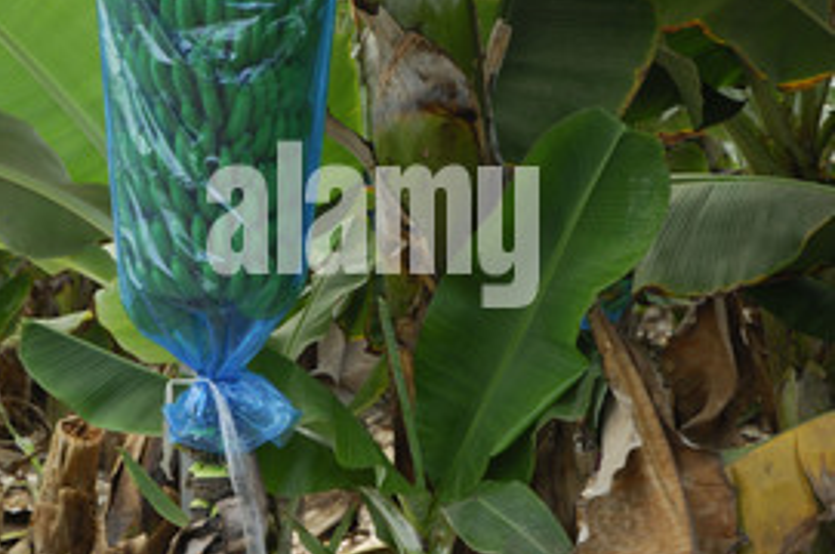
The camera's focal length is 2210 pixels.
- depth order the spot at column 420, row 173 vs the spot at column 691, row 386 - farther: The spot at column 691, row 386.
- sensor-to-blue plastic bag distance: 3.15 m.
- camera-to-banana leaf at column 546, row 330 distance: 3.32 m.
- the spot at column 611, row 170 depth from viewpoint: 3.28 m.
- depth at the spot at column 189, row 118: 3.17 m.
